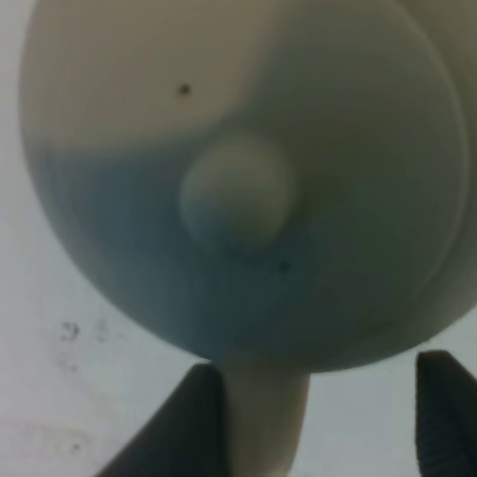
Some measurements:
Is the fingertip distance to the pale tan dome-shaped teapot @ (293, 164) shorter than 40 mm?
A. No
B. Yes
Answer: A
